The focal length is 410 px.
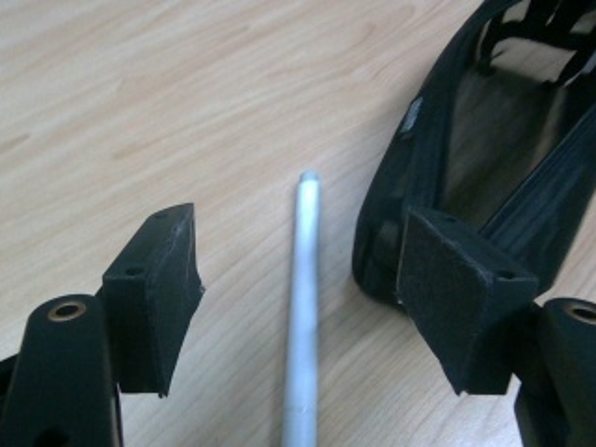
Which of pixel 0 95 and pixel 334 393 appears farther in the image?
pixel 0 95

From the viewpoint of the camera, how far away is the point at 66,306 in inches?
2.68

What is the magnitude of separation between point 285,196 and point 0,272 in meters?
0.152

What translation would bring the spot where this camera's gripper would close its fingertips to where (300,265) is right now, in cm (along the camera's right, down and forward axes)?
(0.1, 1.2, 7.7)

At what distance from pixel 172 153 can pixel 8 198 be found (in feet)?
0.314

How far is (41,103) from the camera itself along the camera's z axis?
0.258 metres

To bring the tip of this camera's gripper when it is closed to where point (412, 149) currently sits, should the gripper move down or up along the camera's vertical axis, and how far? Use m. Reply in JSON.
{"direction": "up", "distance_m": 0.035}

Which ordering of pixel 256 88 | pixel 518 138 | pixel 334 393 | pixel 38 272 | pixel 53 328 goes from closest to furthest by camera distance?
pixel 53 328 → pixel 334 393 → pixel 38 272 → pixel 518 138 → pixel 256 88

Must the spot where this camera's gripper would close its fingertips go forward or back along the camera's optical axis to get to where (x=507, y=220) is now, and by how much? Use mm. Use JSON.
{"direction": "forward", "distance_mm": 21}

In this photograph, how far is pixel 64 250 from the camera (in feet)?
0.652

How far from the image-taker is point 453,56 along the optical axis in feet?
0.587

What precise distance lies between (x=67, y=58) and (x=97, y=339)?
11.80 inches

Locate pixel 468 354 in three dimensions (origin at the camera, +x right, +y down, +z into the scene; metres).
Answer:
(0.032, 0.025, 0.079)

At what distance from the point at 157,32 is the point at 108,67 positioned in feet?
0.167

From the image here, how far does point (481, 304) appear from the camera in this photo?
75 millimetres

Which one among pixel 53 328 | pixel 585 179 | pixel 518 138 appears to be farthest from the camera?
pixel 518 138

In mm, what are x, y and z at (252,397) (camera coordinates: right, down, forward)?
(-19, 72, 166)

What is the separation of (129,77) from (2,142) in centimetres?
9.2

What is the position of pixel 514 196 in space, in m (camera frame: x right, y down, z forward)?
(0.070, -0.009, 0.138)

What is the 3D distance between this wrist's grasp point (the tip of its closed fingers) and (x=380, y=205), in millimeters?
50

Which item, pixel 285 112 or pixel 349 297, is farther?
pixel 285 112

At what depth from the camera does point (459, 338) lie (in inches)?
3.19

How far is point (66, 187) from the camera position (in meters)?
0.221

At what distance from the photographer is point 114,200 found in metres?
0.217

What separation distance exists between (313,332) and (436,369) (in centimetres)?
5.4

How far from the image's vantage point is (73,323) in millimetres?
63

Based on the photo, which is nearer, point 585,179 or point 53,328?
point 53,328
